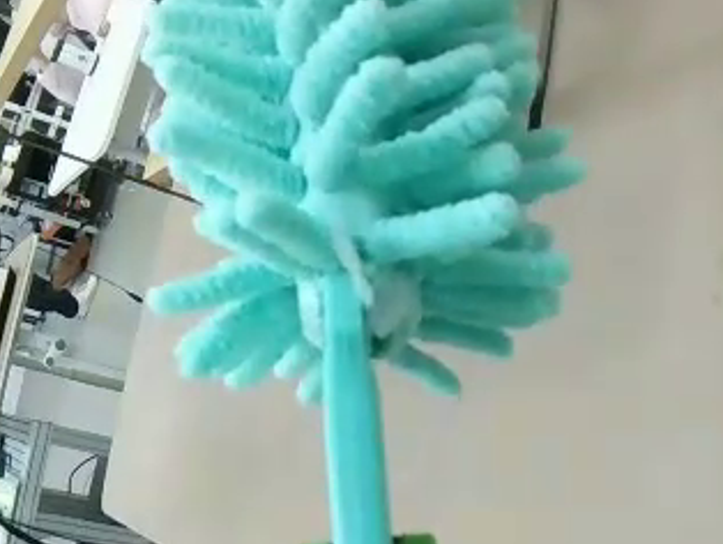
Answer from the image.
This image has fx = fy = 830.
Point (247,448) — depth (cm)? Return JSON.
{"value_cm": 82.1}
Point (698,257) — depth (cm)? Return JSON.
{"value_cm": 44.1}
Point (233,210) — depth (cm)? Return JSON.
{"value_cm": 13.9}
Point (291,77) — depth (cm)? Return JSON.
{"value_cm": 14.5}
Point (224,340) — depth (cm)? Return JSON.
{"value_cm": 16.0}
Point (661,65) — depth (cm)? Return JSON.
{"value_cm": 50.3}
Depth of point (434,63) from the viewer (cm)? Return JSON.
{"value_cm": 14.0}
